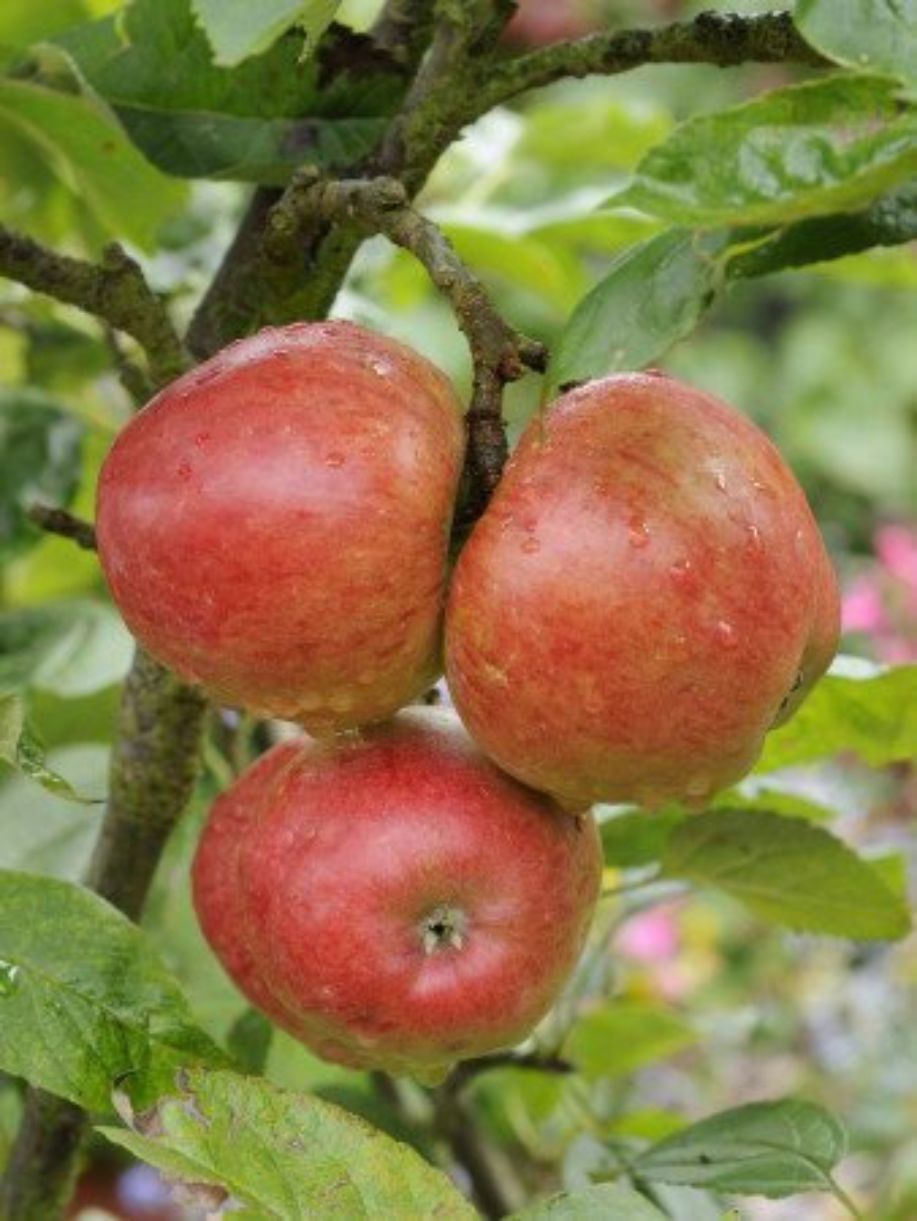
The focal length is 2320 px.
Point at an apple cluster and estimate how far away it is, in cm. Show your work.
Position in the image: (527, 638)
Endpoints: (326, 1056), (565, 394)
Apparent span = sqrt((565 - 326)^2 + (1056 - 394)^2) = 704 px
True span: about 12.6 cm
Distance from the camera = focal length * true span / apparent span = 2320 * 12.6 / 704 = 41.5 cm
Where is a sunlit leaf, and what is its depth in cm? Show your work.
Position in the image: (288, 1154)
Endpoints: (101, 1130), (476, 1214)
Apparent span = sqrt((476 - 101)^2 + (1214 - 1130)^2) = 384 px
True span: about 7.0 cm
Distance from the camera = focal length * true span / apparent span = 2320 * 7.0 / 384 = 42.3 cm
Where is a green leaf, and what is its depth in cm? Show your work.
Position in the image: (750, 1151)
Endpoints: (633, 1162), (845, 1140)
Apparent span = sqrt((845 - 633)^2 + (1162 - 1140)^2) = 213 px
True span: about 4.7 cm
Distance from the camera = focal length * true span / apparent span = 2320 * 4.7 / 213 = 51.2 cm
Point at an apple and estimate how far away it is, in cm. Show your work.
Position in the image: (641, 601)
Endpoints: (581, 807), (695, 389)
Apparent span = sqrt((695 - 581)^2 + (807 - 389)^2) = 433 px
True span: about 7.6 cm
Distance from the camera = focal length * true span / apparent span = 2320 * 7.6 / 433 = 40.7 cm
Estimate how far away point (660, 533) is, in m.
0.400
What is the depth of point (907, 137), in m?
0.363
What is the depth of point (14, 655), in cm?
66.0
